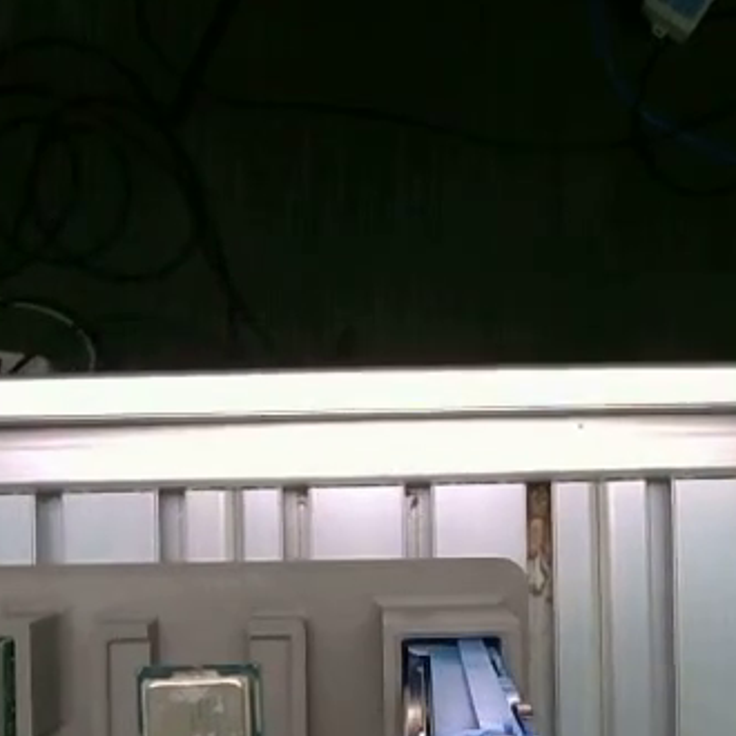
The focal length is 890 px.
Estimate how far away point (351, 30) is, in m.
1.116
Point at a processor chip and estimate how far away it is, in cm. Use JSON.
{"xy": [195, 710], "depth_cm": 26.6}
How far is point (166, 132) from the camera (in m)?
1.113
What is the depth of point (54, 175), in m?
1.111
